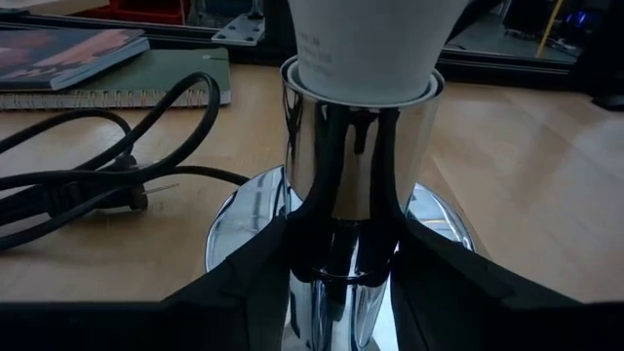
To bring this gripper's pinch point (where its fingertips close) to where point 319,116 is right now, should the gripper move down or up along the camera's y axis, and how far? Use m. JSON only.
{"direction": "up", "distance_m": 0.033}

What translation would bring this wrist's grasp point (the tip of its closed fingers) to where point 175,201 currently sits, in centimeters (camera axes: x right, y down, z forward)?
(-8.3, -0.6, 5.5)

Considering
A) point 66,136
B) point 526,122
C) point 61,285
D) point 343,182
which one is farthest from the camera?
point 526,122

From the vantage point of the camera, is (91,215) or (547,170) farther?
(547,170)

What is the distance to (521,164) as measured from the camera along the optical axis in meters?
0.225

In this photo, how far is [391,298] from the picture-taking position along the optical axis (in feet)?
0.333

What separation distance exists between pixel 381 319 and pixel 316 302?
0.023 meters

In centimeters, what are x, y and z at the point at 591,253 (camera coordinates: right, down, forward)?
(14.0, 3.9, 15.8)

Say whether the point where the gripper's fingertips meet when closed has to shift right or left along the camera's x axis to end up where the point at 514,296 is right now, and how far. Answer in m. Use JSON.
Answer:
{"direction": "right", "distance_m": 0.027}

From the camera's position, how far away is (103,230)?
14.5cm

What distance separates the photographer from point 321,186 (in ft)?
0.267

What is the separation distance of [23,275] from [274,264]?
0.371 feet

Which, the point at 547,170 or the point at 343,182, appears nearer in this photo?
the point at 343,182

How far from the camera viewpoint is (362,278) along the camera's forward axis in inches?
3.80

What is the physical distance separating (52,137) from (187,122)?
0.085 m

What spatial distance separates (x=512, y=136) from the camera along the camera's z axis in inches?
10.40

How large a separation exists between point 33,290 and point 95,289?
0.070 feet

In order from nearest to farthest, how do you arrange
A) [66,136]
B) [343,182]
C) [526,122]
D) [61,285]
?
[343,182]
[61,285]
[66,136]
[526,122]

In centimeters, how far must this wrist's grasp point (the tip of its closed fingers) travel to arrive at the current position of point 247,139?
13.3

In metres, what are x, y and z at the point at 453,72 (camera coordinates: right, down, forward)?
(0.167, -0.125, 0.377)

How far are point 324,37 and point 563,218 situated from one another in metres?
0.189

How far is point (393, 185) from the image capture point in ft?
0.267

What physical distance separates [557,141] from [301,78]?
0.920ft

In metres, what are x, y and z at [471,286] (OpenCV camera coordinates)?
(0.032, 0.023, 0.064)

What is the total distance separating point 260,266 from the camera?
0.232 feet

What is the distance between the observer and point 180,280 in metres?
0.126

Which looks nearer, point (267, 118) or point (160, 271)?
point (160, 271)
